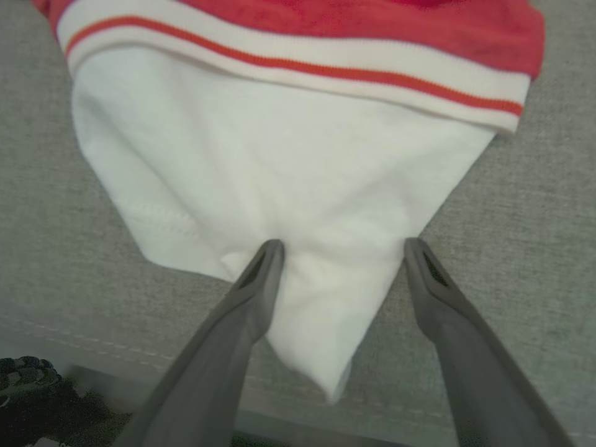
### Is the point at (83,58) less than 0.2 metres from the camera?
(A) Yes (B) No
(A) Yes

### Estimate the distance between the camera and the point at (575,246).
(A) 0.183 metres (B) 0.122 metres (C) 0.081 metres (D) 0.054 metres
(C) 0.081 metres

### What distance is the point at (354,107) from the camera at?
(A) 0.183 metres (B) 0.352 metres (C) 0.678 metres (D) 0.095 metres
(D) 0.095 metres

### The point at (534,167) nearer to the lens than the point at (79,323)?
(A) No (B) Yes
(B) Yes

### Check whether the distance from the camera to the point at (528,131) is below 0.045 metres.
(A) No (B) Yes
(A) No

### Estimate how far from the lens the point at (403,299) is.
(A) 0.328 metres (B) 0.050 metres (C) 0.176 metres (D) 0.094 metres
(D) 0.094 metres

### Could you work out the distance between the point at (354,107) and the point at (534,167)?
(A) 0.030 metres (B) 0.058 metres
(B) 0.058 metres

